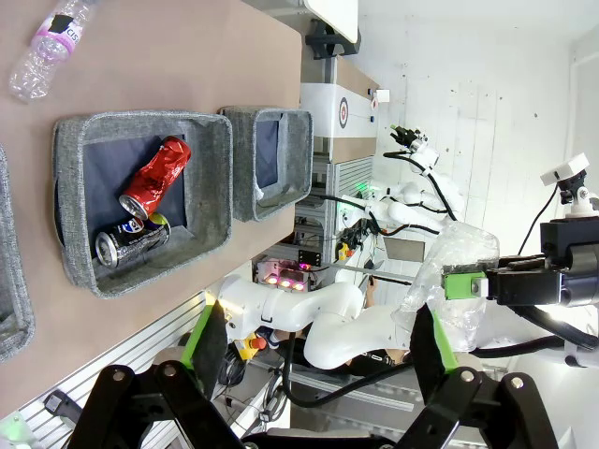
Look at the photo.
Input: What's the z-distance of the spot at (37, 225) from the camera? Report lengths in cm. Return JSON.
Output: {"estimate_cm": 32.3}
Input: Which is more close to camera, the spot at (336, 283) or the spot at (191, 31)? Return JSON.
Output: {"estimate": "spot at (191, 31)"}
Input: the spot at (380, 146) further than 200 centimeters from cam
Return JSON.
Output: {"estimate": true}
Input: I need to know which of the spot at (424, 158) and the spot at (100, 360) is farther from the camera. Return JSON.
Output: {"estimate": "spot at (424, 158)"}
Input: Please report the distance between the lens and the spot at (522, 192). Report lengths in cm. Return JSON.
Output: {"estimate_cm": 292.5}
